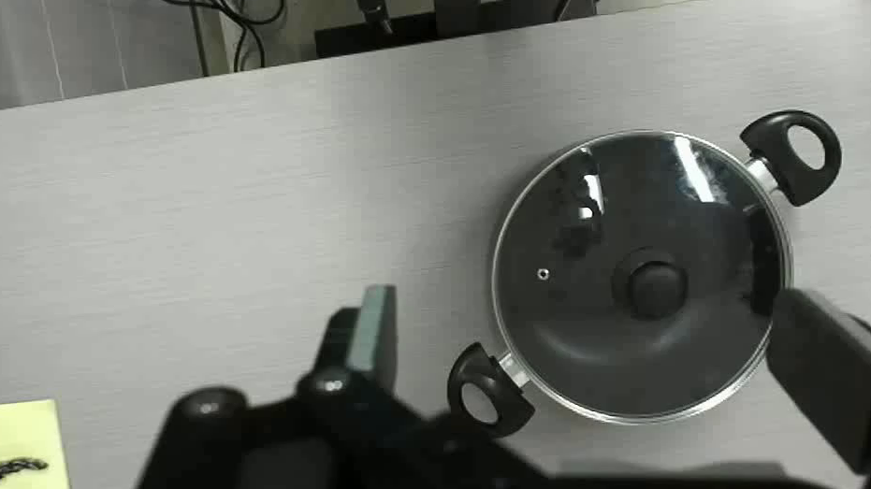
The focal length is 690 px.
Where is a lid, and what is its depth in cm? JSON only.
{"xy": [600, 343], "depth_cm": 60.6}
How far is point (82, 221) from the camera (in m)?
0.711
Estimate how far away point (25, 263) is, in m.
0.718
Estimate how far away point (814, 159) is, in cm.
61.3
